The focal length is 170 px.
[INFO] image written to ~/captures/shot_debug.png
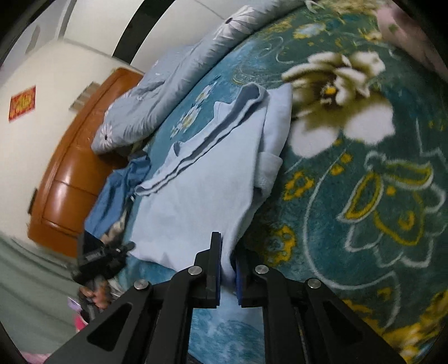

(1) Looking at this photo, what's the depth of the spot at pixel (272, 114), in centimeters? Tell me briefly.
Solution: Somewhere near 14.2 cm.
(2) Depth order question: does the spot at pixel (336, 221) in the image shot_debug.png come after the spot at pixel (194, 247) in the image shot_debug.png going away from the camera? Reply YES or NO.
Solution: NO
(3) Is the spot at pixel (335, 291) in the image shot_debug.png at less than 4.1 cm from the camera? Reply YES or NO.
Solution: NO
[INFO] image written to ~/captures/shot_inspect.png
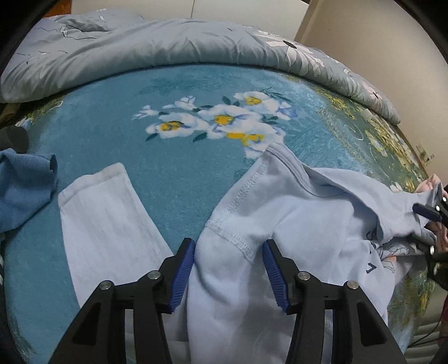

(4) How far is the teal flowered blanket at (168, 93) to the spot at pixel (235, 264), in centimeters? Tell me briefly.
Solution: Somewhere around 24.1 cm.
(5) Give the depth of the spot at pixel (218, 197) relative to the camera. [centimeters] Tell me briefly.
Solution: 14.5 cm, roughly.
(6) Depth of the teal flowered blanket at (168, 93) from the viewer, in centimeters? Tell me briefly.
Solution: Approximately 21.0 cm.
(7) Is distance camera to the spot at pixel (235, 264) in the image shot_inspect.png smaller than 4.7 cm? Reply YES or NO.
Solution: NO
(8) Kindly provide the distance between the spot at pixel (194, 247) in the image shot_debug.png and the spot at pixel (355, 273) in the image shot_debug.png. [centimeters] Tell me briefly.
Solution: I'd say 15.3 cm.
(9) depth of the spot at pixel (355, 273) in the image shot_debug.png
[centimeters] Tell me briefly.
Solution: Maybe 7.1 cm.
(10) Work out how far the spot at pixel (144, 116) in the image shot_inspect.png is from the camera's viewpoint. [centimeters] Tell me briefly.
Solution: It's about 17.8 cm away.
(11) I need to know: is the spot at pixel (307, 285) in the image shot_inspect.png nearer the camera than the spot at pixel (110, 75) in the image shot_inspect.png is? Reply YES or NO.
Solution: YES
